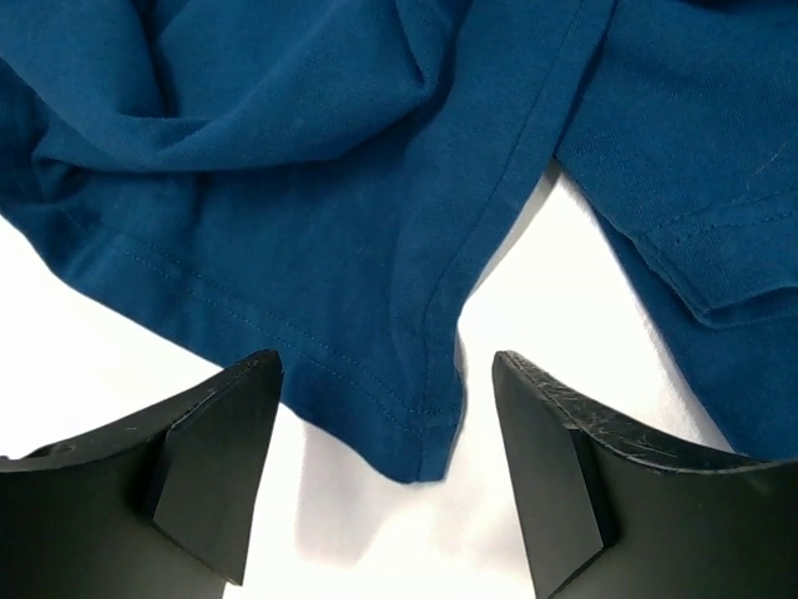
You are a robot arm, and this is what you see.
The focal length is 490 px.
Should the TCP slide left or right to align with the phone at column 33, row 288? not found
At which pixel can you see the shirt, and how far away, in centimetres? column 425, row 437, 15.1 centimeters
